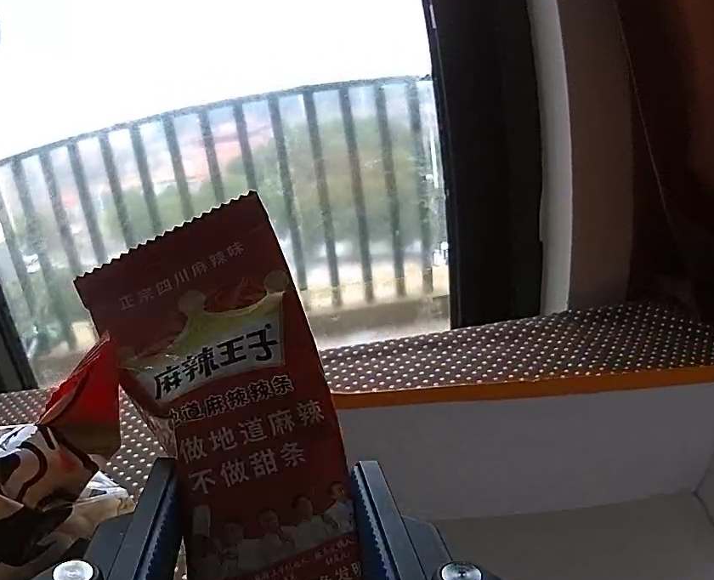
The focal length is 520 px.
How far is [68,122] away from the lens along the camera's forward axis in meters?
0.634

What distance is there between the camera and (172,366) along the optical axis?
4.56 inches

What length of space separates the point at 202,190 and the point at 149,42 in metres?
0.226

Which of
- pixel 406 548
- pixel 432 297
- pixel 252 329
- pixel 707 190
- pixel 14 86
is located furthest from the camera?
pixel 432 297

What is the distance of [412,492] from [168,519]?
0.775 feet

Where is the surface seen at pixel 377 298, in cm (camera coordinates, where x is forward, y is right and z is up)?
(82.8, 3.3, -1.2)

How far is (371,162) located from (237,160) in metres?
0.187

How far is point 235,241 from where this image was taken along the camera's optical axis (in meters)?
0.130

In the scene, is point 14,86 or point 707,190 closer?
point 707,190

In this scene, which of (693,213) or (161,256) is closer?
(161,256)

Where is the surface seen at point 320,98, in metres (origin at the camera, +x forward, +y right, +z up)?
(0.695, -0.043, 0.264)

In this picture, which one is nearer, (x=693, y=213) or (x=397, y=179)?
(x=693, y=213)

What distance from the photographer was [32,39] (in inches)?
22.58

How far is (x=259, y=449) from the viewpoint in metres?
0.111

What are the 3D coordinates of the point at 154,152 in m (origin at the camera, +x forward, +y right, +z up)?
(0.680, -0.273, 0.196)

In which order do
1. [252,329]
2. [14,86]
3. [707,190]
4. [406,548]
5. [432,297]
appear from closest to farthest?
[406,548]
[252,329]
[707,190]
[14,86]
[432,297]

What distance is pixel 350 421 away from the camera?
275 millimetres

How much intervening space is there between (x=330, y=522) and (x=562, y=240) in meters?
0.621

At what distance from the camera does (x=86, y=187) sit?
67.6 cm

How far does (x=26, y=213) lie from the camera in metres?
0.667

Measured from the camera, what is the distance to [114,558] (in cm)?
7.6

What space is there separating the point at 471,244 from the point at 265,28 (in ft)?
1.330

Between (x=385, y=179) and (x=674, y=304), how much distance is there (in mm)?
435
